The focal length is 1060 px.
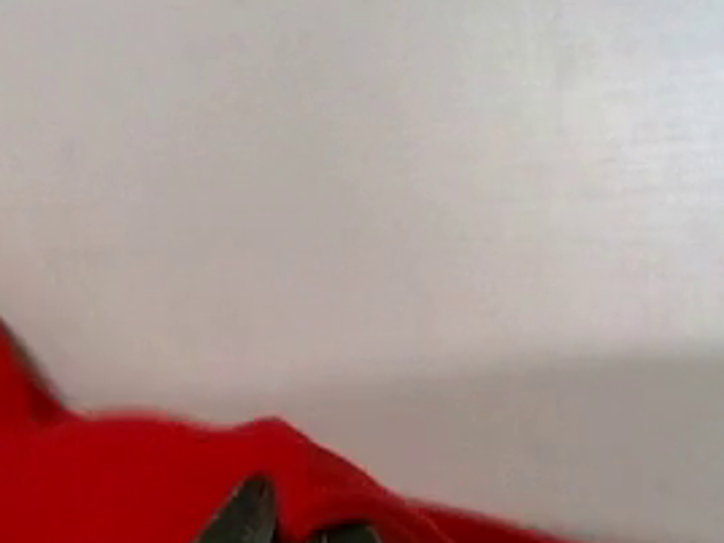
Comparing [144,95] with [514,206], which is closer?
[514,206]

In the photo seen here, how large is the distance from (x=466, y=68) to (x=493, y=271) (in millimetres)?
71

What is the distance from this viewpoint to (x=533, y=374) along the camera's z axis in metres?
0.355

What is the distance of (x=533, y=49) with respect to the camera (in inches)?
14.31

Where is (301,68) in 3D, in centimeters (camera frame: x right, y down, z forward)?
(-2.3, -7.5, 40.6)

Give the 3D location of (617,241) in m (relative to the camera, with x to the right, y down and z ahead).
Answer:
(0.082, -0.009, 0.345)

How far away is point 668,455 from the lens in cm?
33.2

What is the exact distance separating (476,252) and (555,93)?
58mm

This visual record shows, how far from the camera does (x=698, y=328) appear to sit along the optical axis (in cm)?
33.1

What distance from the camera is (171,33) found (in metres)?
0.436

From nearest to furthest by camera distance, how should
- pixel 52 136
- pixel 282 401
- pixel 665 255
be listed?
pixel 665 255 → pixel 282 401 → pixel 52 136

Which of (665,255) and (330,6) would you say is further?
(330,6)

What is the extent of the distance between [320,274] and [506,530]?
0.119 metres

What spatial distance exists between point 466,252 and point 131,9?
182mm

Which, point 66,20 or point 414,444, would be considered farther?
point 66,20

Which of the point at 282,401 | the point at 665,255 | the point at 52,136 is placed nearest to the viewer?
the point at 665,255

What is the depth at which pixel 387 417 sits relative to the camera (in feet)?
1.243

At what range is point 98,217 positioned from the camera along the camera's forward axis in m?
0.448

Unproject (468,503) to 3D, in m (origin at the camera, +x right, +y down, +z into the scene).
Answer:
(0.037, 0.081, 0.362)

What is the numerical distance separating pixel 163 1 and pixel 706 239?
237 mm

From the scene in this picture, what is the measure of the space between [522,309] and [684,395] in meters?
0.060

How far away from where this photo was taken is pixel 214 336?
417 mm

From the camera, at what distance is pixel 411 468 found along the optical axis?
0.373 m
